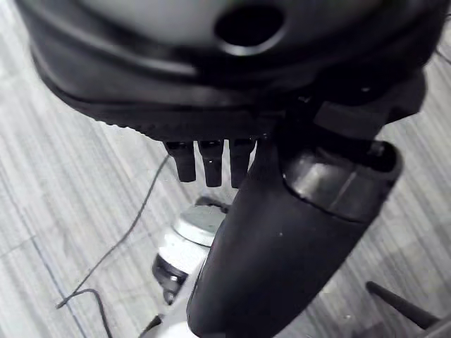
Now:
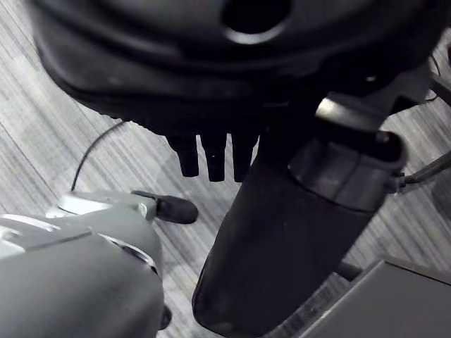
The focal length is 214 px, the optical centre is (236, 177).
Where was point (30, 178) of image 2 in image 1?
[126, 181]
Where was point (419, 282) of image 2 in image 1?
out of view
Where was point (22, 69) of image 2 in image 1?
hidden
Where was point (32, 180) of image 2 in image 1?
[127, 183]
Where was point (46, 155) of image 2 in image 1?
[141, 163]
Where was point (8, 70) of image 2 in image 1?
hidden
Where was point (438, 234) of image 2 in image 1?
out of view
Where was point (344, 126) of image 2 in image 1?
on the gripper
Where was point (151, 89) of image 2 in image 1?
on the gripper
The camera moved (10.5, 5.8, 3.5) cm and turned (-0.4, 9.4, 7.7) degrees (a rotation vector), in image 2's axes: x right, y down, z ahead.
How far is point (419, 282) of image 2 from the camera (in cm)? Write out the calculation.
In image 1: out of view, so can't triangulate
Depth by eye ≈ 30.8 cm
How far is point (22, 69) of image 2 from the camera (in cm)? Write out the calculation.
In image 1: hidden, so can't triangulate
Depth by eye ≈ 56.1 cm
